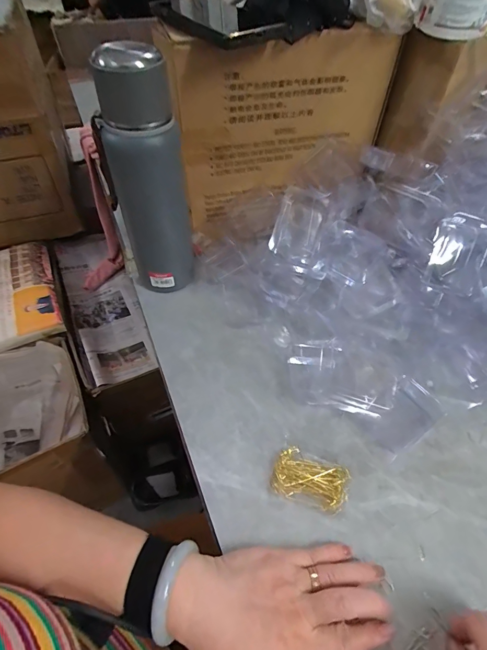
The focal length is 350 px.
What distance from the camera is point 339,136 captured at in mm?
494

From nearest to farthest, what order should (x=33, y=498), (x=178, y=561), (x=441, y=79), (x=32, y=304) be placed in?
(x=178, y=561), (x=33, y=498), (x=441, y=79), (x=32, y=304)

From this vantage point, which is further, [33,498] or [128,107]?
[128,107]

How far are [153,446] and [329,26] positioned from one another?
1048 mm

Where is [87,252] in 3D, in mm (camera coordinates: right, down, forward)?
(-521, -242, 1167)

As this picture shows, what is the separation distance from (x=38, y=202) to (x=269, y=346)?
85.8 centimetres

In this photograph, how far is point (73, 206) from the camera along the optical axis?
1.010m

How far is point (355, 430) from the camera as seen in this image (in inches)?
15.18

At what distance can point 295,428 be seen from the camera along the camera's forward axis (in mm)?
384

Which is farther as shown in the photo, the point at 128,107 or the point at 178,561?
the point at 128,107

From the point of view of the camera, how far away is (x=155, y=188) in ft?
1.441

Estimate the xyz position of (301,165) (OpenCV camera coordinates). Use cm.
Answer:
(8.4, -23.1, 50.6)

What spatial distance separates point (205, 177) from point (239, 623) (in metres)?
0.483

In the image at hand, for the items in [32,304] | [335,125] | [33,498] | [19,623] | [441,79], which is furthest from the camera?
[32,304]

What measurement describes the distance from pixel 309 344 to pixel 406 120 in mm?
331

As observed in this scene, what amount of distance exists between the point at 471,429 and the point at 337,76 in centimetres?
44.6

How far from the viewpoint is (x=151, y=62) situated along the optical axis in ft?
1.041

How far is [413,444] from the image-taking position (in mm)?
378

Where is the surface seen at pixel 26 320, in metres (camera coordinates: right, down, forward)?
(-0.523, -0.012, 0.842)

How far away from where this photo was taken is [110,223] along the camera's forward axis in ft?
3.535

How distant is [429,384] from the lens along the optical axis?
16.25 inches

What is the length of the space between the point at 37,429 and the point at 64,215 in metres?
0.631

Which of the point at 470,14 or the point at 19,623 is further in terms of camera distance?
the point at 470,14
